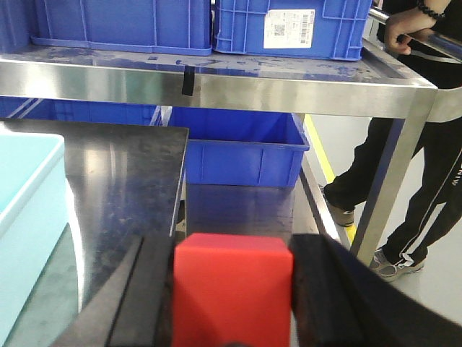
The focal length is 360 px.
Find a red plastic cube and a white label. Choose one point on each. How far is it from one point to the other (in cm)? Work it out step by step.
Red plastic cube: at (233, 278), depth ≈ 9.5 cm
White label: at (289, 28), depth ≈ 72.1 cm
Offset across the image ≈ 31.9 cm
Depth offset = 72.1 - 9.5 = 62.6 cm
Straight-line distance = √(offset across the image² + depth offset²) = √(31.9² + 62.6²) = 70.3 cm
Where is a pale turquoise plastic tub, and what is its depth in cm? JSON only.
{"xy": [44, 218], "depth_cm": 33.5}
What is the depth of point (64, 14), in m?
0.68
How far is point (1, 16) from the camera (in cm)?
59.2
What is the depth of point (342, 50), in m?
0.74
